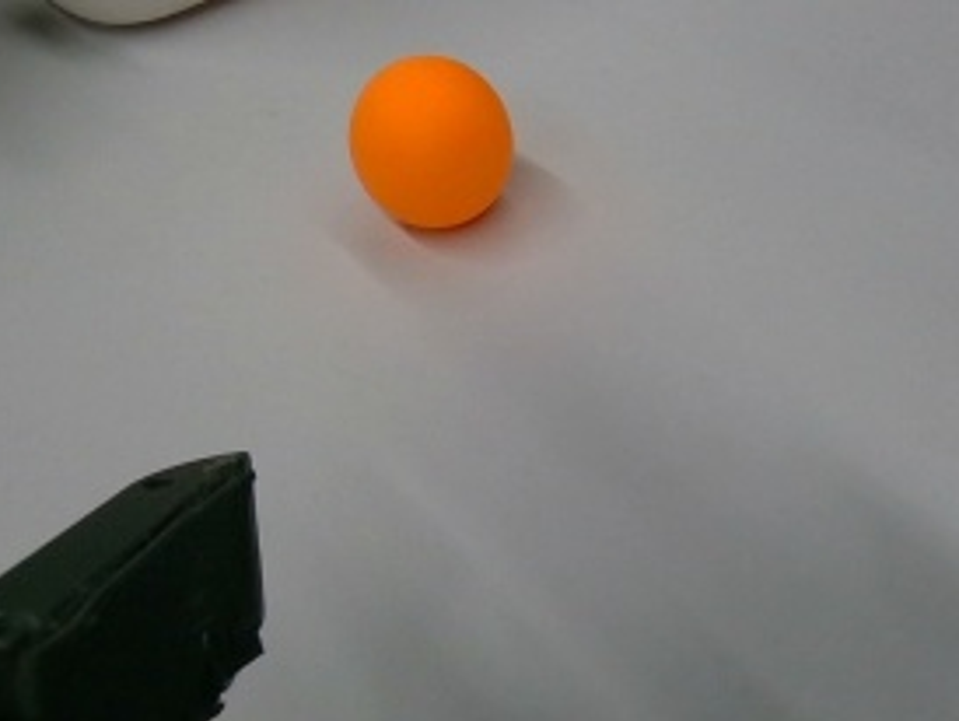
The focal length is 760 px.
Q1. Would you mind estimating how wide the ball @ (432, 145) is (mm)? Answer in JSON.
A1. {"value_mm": 38}

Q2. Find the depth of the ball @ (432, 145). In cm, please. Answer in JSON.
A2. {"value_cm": 17.4}

